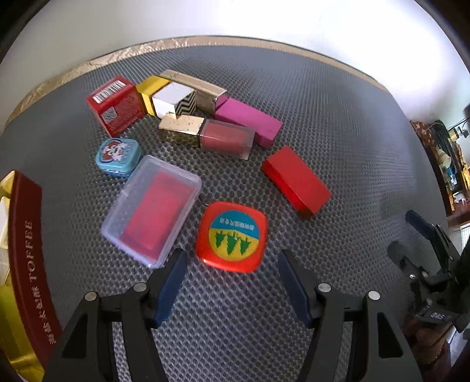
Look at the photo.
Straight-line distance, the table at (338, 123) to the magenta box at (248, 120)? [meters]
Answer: ~0.143 meters.
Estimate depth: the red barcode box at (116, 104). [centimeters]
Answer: ~13.2 centimeters.
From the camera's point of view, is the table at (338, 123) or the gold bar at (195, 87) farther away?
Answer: The table.
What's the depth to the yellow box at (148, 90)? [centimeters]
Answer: ~15.0 centimeters.
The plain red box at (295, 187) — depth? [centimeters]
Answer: ~14.7 centimeters.
